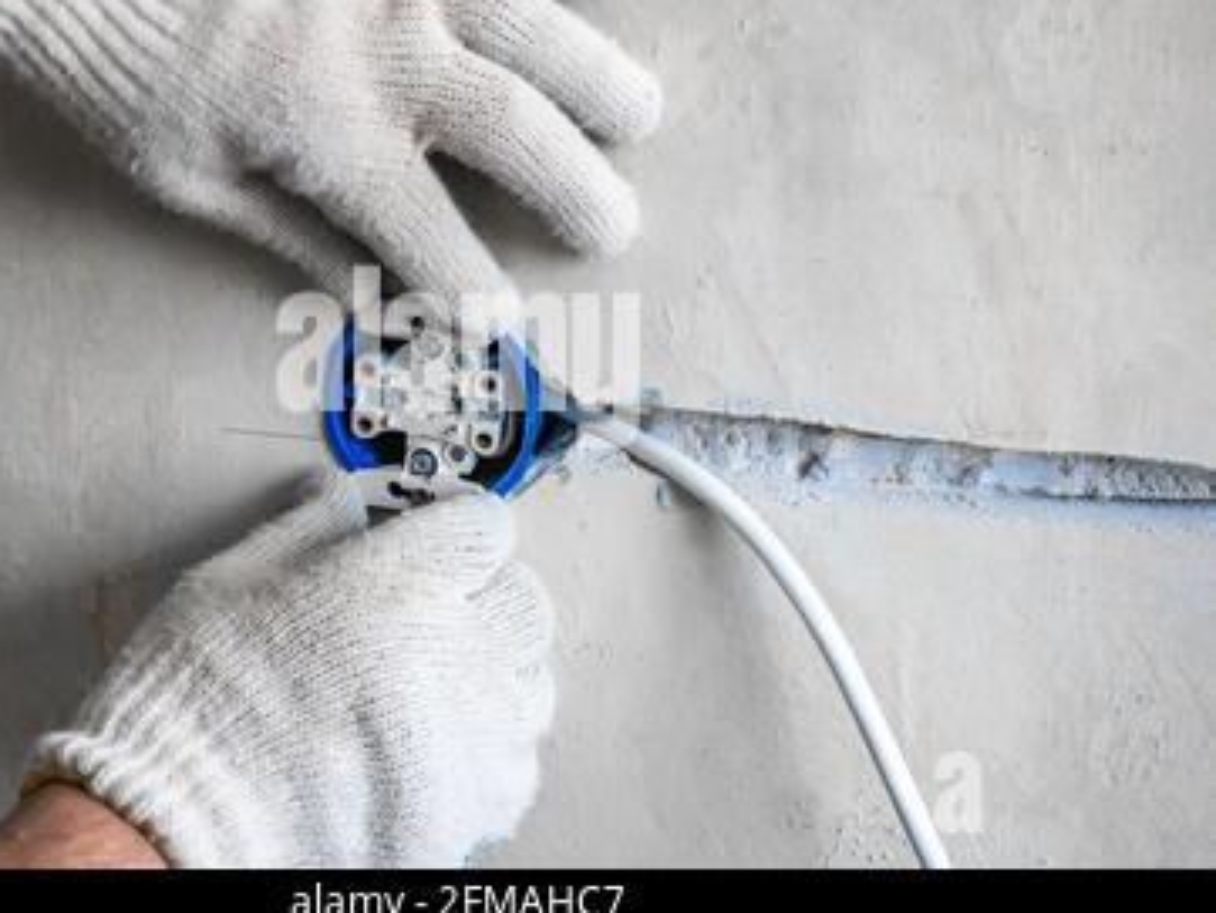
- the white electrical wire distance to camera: 71.4cm
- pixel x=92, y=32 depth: 69.6cm
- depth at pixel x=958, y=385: 71.9cm
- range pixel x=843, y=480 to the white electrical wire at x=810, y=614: 4.9cm
